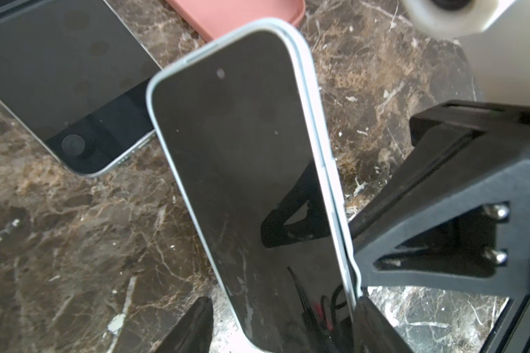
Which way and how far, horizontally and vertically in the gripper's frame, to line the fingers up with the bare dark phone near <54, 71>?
Left by 0.117m and up by 0.082m
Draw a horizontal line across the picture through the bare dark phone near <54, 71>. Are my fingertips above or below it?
Below
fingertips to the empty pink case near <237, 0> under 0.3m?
Yes
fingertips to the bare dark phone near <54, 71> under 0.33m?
Yes
